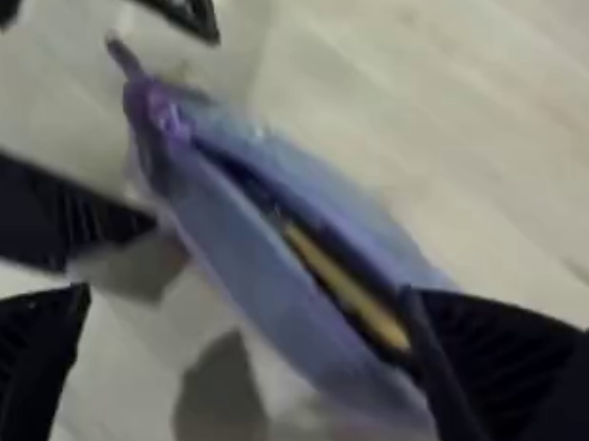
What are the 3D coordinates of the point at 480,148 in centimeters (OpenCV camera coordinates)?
(9.8, -3.8, 38.1)

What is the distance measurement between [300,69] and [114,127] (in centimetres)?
11.5

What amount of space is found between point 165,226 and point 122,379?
0.089 meters

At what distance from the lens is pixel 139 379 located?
371mm

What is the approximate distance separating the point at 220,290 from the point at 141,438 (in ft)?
0.295

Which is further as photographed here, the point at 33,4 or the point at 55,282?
the point at 33,4

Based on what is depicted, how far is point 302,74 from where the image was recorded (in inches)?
15.82

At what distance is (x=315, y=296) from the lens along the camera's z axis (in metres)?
0.307

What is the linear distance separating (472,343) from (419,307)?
0.018 metres

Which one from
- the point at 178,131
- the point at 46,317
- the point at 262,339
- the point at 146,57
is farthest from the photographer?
the point at 146,57

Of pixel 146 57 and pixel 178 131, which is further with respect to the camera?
pixel 146 57

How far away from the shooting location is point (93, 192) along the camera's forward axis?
29.5 cm

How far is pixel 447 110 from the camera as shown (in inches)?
15.28

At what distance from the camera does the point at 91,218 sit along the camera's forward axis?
0.291 meters

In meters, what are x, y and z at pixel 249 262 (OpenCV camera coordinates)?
(-0.022, 0.020, 0.325)

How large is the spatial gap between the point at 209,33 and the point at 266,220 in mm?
102

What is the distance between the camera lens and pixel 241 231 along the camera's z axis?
318 millimetres

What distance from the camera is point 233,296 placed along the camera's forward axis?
0.347 meters

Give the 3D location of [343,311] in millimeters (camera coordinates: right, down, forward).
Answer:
(22, 42, 318)

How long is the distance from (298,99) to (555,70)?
139mm

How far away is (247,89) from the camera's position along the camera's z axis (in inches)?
15.87

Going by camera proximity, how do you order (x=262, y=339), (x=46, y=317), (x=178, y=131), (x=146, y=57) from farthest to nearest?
(x=146, y=57), (x=262, y=339), (x=178, y=131), (x=46, y=317)

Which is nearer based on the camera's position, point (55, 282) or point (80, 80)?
point (55, 282)
